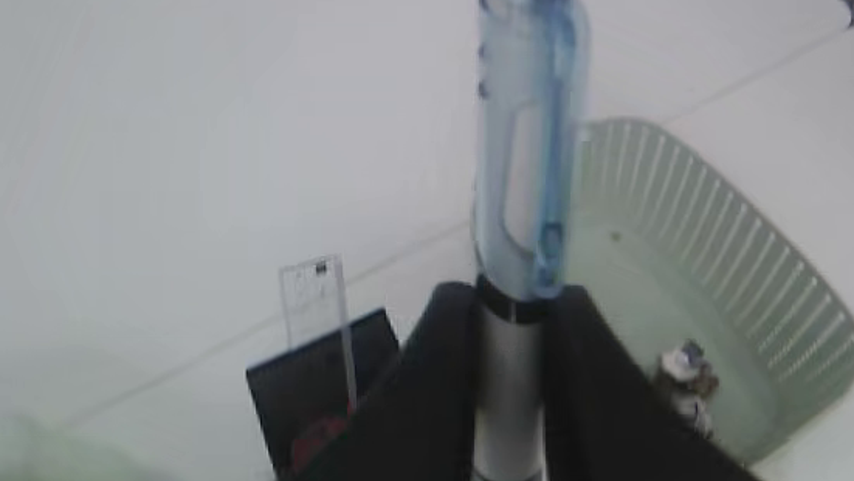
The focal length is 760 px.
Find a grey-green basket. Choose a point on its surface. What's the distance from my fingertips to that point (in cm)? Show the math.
Where the fingertips would meet: at (511, 341), depth ≈ 12.0 cm
Grey-green basket: at (676, 258), depth ≈ 52.4 cm
Ahead = object depth - fingertip depth = 52.4 - 12.0 = 40.4 cm
Right of the fingertips ≈ 12.1 cm
Down from the fingertips ≈ 4.9 cm
Total distance = sqrt(ahead^2 + right^2 + down^2) = sqrt(40.4^2 + 12.1^2 + 4.9^2) = 42.5 cm
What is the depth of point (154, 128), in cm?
60.6
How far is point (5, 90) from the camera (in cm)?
62.8
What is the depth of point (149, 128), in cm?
60.5
